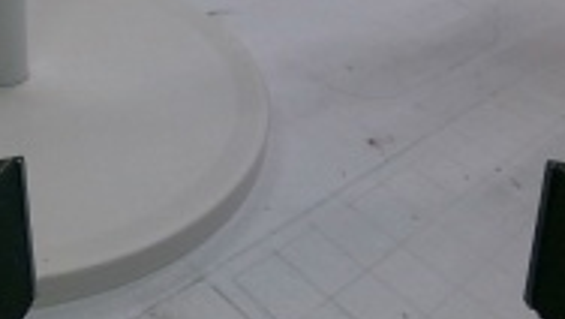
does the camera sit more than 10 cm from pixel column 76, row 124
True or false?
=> true
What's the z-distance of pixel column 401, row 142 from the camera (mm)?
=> From where the picture was taken, pixel column 401, row 142 is about 284 mm away.
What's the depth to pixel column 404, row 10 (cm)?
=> The z-distance from the camera to pixel column 404, row 10 is 39.7 cm.
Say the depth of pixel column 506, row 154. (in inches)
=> The distance between the lens and pixel column 506, row 154 is 11.5 in.
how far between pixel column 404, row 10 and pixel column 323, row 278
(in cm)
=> Measured in 3D, the distance from pixel column 404, row 10 to pixel column 323, row 278 is 23.0 cm.
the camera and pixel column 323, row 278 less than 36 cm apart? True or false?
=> true
